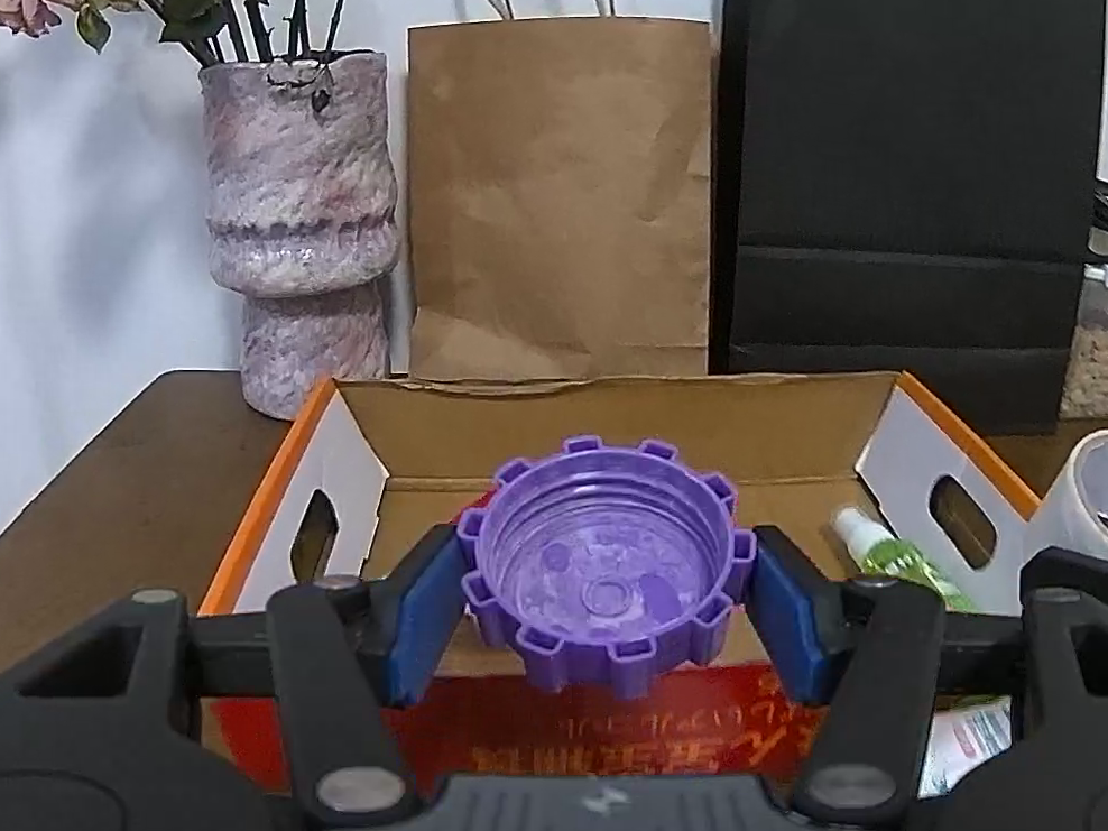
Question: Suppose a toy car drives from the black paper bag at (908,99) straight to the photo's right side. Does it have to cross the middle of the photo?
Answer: No

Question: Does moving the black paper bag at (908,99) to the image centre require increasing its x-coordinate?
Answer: No

